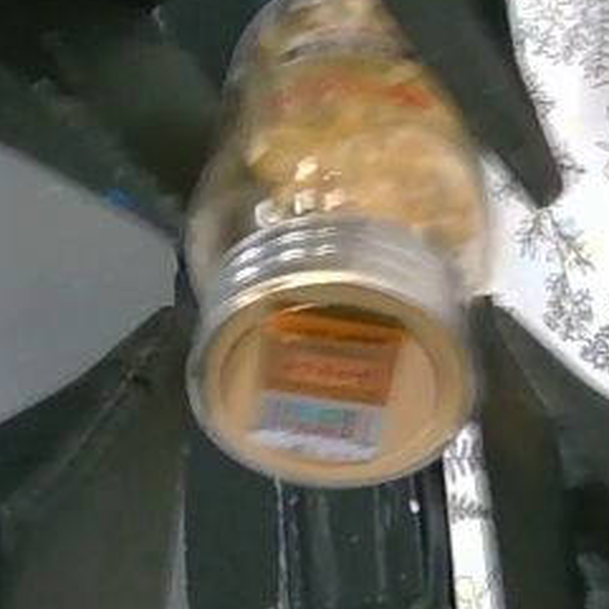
Is the orange sticker located at x=322, y=357 small enough across to fit a 40 mm opening? Answer yes or no.
Yes
Tell me how far into the scene the orange sticker located at x=322, y=357 sits, measured from the camera. I need it in millimeters. Leave out the unit.
134
